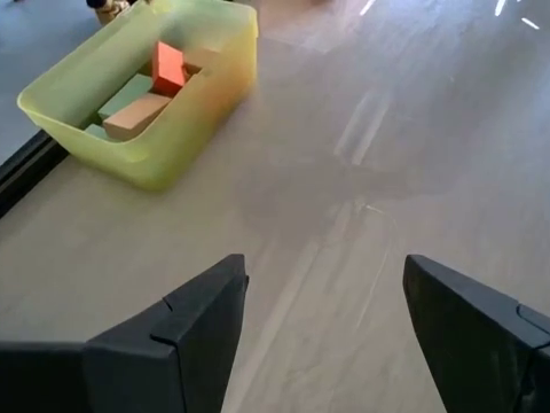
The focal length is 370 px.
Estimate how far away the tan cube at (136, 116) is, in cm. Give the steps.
True size: about 6.5 cm
Opposite edges: (108, 135), (167, 97)
Size in the image = sqrt((167 - 108)^2 + (135 - 97)^2) = 70 px
Distance from the camera = focal length * true size / size in the image = 370 * 6.5 / 70 = 34.4 cm
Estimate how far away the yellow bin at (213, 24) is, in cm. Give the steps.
True size: about 13.9 cm
Opposite edges: (101, 30), (217, 128)
Size in the image = sqrt((217 - 101)^2 + (128 - 30)^2) = 152 px
Distance from the camera = focal length * true size / size in the image = 370 * 13.9 / 152 = 33.8 cm
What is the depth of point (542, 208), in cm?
27.2
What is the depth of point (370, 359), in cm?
22.5
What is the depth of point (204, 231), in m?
0.29
